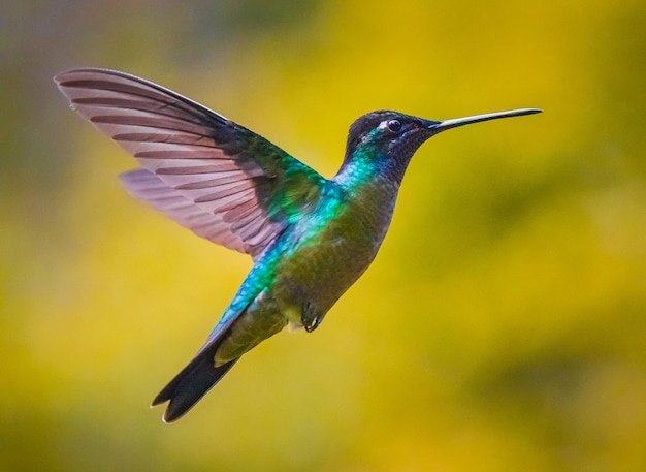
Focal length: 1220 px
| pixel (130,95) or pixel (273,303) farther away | Pixel (273,303). |
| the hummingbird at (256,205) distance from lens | 30.6cm. |
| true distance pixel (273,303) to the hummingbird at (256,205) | 2.5cm. |
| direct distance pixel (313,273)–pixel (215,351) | 3.2cm. |
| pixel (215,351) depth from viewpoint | 30.4cm. |
